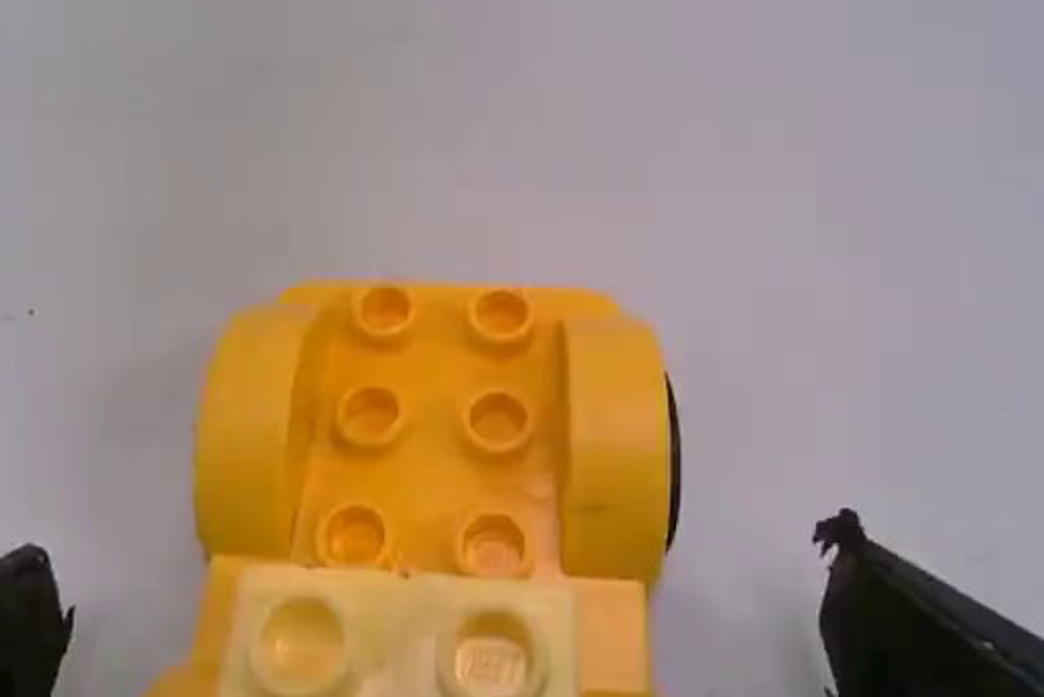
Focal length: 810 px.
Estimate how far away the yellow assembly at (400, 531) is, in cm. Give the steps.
Physical size ≈ 5.5 cm
Edge pixels: (198, 531), (673, 531)
Apparent size = 673 - 198 = 475 px
Distance from the camera = focal length · physical size / apparent size = 810 · 5.5 / 475 = 9.4 cm
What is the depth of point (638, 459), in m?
0.091
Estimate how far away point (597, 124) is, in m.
0.168
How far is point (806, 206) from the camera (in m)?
0.153
